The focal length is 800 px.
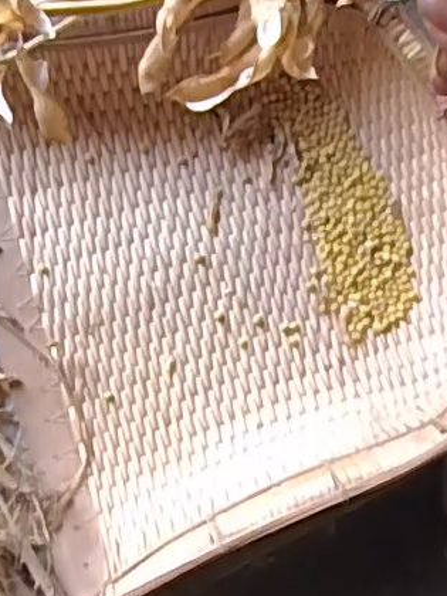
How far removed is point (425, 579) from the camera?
2.344 ft

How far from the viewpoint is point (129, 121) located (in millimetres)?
708

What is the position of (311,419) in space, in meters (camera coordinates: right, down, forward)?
(0.076, 0.106, 0.690)

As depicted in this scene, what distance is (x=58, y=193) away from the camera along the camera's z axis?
0.698 metres

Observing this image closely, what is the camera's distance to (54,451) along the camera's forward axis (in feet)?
2.212

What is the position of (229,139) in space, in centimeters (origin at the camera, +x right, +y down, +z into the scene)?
(0.5, -14.1, 71.6)

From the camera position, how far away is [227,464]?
669 millimetres

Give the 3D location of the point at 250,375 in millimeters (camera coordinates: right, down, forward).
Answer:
(24, 69, 703)

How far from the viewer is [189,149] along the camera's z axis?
2.348 feet

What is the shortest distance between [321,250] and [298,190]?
0.058 meters

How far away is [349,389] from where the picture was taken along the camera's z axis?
708mm

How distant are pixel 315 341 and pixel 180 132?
0.222 metres

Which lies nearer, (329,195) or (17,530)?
(17,530)

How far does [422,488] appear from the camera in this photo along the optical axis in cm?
71.6

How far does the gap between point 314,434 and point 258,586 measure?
0.141m

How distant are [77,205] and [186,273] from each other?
0.368ft

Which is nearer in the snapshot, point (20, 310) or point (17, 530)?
point (17, 530)

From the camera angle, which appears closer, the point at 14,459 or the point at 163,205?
the point at 14,459

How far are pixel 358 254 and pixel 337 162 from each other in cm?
8.7

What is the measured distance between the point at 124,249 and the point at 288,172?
0.166 m

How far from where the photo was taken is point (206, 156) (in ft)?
2.353
